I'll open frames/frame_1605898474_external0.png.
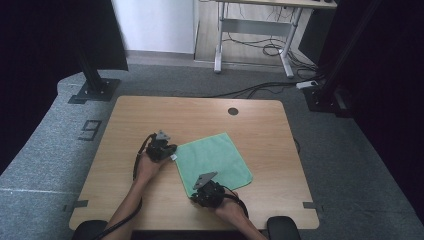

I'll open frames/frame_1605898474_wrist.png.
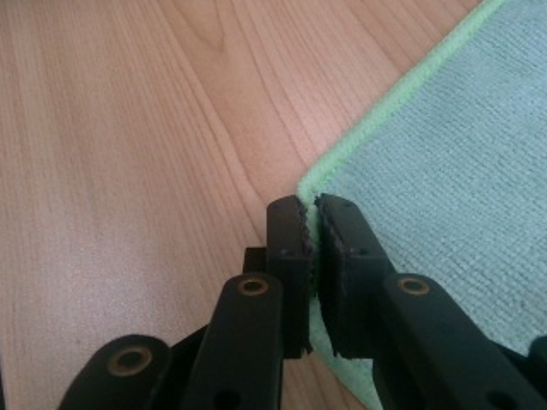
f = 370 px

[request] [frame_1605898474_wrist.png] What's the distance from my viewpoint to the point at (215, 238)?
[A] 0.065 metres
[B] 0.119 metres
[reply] B
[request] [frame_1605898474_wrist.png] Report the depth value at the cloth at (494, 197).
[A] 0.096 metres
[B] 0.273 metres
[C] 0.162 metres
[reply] A
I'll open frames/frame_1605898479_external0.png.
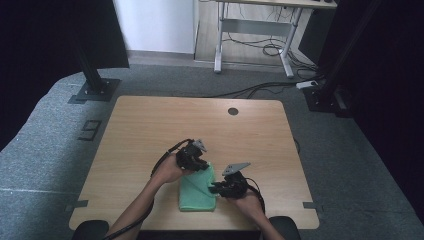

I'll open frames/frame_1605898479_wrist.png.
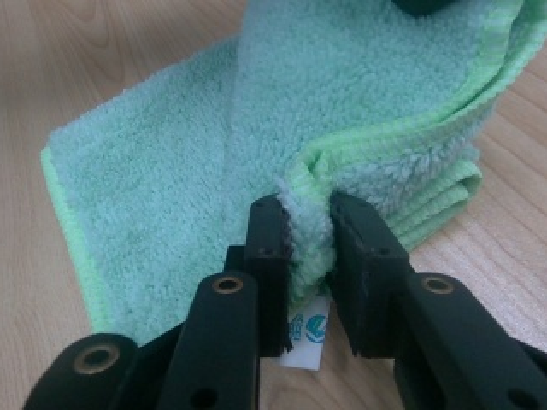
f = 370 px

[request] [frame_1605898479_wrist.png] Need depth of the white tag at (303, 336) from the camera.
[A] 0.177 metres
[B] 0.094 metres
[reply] B
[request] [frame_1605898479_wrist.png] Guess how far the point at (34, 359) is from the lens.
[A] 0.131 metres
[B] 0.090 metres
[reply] A
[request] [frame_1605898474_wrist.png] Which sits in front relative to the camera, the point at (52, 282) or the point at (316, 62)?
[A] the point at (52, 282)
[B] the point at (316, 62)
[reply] A
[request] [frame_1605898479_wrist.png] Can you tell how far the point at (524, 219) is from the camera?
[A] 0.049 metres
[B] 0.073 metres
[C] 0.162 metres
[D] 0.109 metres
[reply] D
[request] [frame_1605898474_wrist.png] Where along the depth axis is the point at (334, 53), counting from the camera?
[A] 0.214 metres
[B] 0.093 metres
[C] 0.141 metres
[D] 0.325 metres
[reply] C
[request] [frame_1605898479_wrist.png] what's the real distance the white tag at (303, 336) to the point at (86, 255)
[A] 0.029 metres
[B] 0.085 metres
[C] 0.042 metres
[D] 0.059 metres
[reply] B
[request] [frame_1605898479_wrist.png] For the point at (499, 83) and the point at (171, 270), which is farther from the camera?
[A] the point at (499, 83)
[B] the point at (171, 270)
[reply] B
